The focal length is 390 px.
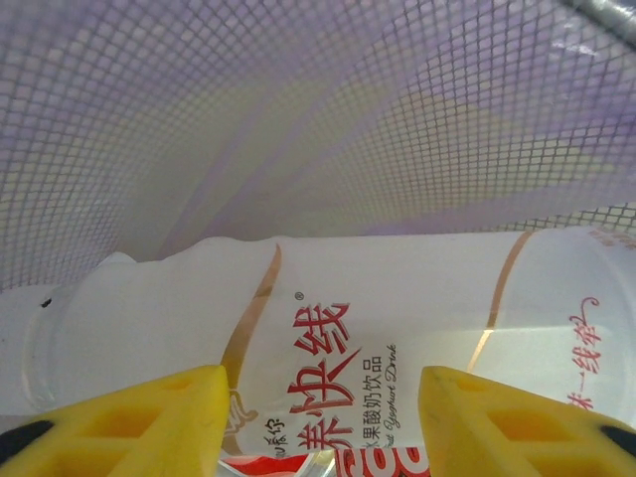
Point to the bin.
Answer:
[298, 119]

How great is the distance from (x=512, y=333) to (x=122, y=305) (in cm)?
10.4

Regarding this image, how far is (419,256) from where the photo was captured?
110 mm

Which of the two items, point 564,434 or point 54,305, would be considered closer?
point 564,434

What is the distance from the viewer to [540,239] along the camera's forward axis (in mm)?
113

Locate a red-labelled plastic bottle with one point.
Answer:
(394,464)

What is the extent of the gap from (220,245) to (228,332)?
2.5cm

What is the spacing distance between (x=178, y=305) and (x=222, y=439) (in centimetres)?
3.5

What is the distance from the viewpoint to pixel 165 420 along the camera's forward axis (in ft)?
0.213

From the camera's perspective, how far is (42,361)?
0.352ft

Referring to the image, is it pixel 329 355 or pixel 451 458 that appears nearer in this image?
pixel 451 458

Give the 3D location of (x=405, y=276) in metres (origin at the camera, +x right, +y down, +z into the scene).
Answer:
(0.024, 0.010, 0.105)

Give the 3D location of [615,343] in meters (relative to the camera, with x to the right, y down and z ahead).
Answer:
(0.075, 0.026, 0.097)

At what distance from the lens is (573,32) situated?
3.72 inches

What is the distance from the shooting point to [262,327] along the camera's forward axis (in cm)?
9.9

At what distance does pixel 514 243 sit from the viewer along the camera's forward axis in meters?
0.112

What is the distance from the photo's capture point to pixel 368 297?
10.2 centimetres

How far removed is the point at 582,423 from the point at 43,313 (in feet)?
0.442
